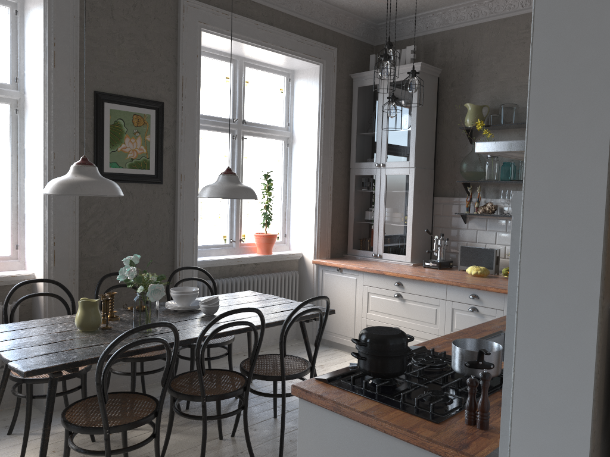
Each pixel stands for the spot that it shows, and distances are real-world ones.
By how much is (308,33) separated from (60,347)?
12.0 feet

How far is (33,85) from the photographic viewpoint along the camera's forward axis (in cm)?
350

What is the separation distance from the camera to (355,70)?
219 inches

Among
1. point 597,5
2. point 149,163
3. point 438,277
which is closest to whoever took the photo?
point 597,5

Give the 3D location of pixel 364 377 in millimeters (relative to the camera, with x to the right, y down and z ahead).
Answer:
(129, 526, 1861)

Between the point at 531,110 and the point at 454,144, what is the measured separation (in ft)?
13.4

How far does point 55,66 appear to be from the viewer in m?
3.40

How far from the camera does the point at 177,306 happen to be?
3401 millimetres

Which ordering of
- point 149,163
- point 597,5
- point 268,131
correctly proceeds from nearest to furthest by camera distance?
1. point 597,5
2. point 149,163
3. point 268,131

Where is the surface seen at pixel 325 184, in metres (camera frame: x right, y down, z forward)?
(-0.02, -0.44, 5.30)

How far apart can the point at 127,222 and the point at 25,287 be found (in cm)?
78

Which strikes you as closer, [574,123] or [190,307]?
[574,123]

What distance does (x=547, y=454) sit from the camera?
3.76 ft

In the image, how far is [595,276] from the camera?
1073mm

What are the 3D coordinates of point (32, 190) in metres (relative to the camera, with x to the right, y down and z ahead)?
(-1.99, -0.26, 3.56)

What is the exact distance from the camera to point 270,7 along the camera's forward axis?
4.67 m

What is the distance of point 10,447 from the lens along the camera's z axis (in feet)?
9.84

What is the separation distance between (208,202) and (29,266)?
5.40 m

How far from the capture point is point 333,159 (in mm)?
5406

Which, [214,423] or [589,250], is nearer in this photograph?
[589,250]

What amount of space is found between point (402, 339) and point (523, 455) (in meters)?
0.62

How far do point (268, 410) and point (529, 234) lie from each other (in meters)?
2.89

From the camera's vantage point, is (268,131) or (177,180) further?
(268,131)
